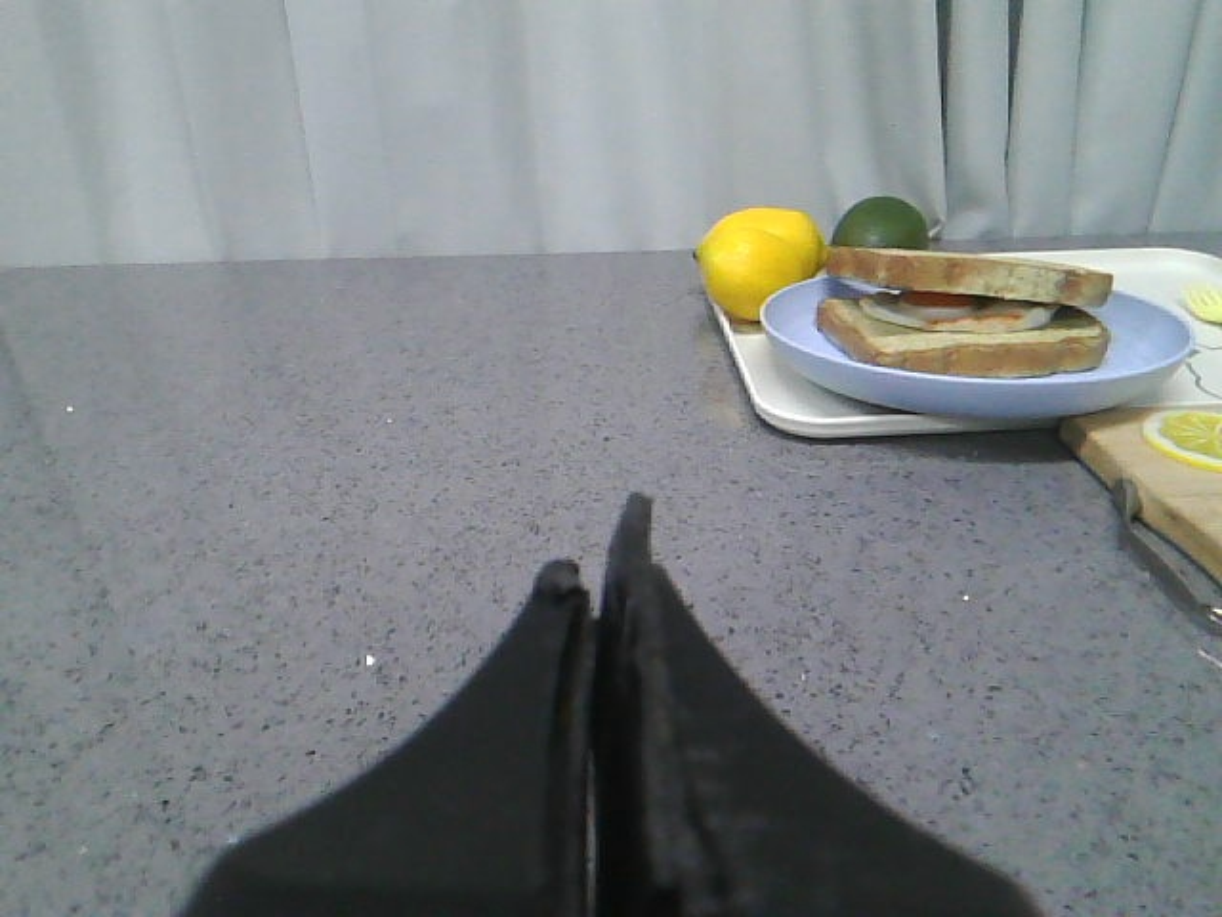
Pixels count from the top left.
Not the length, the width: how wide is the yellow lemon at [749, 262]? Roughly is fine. approximately 6 centimetres
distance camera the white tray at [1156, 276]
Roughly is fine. approximately 69 centimetres
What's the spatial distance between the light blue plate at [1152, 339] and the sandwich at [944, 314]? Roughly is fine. approximately 11 centimetres
